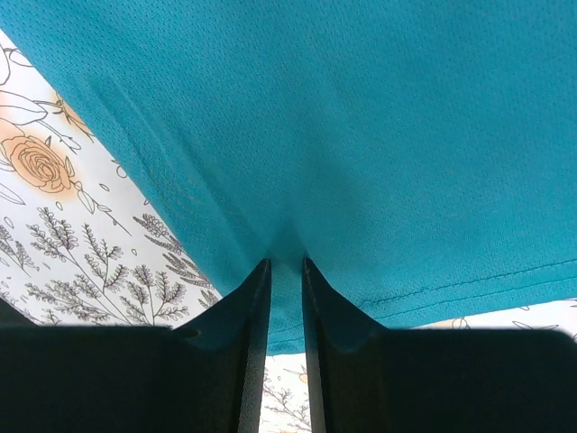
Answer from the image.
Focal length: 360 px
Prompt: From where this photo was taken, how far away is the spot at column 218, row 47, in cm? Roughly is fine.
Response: Maybe 10 centimeters.

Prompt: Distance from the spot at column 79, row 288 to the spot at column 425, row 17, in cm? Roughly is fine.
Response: The distance is about 20 centimeters.

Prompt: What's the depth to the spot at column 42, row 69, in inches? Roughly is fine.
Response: Around 4 inches.

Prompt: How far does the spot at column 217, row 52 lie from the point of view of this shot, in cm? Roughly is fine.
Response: I'd estimate 10 centimeters.

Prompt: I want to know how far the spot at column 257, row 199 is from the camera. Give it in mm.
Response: Looks like 134 millimeters.

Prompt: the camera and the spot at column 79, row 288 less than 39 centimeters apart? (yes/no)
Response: yes

